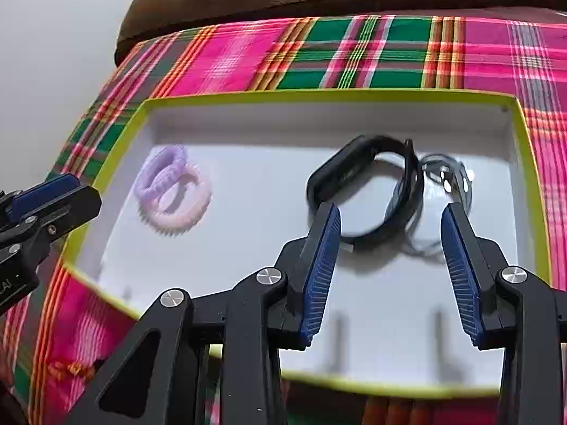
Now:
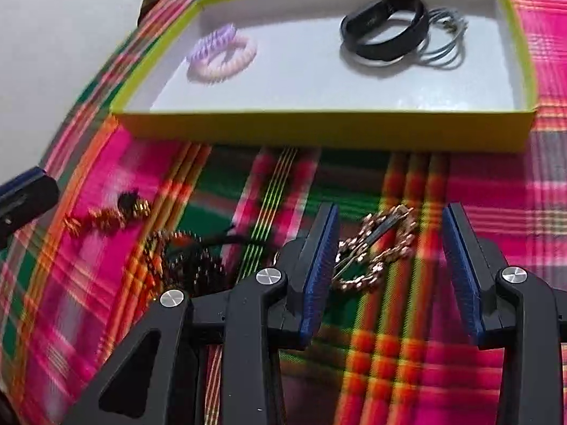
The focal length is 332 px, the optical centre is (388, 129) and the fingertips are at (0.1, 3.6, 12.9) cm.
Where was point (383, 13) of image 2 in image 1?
[365, 158]
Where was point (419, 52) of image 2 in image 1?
[409, 229]
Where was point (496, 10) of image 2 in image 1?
[509, 149]
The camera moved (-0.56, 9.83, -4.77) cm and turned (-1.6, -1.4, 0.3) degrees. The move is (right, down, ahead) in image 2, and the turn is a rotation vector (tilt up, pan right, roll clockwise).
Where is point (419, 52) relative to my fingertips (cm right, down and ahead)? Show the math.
Match in image 1: (409, 229)
Lens distortion: small
With the camera's turn undone = (409, 229) rotated by (1.6, 1.4, -0.3) degrees = (417, 219)
Disparity in y = 219 − 52 = 167 px
Pixels from centre = 219 − 129 = 90 px
Depth = (focal length × move down − pixels from centre × move ahead) / disparity = (332 × 9.83 − 90 × (-4.77)) / 167 = (3263.56 − (-429.3)) / 167 = 3692.86 / 167 = 22.1 cm
Right of the camera ≈ 2.1 cm
Down from the camera ≈ -5.3 cm
Offset = (right, down, depth) − fingertips = (2.1, -5.3, 22.1) − (0.1, 3.6, 12.9) = (2.0, -8.9, 9.2) cm
Between the fingers? no
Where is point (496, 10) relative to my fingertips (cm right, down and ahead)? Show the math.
Match in image 1: (509, 149)
Lens distortion: too large to triangulate
Estimated depth ≈ 23.1 cm
Right of the camera ≈ 8.2 cm
Down from the camera ≈ -9.1 cm
Offset = (right, down, depth) − fingertips = (8.2, -9.1, 23.1) − (0.1, 3.6, 12.9) = (8.1, -12.7, 10.2) cm
Between the fingers? no
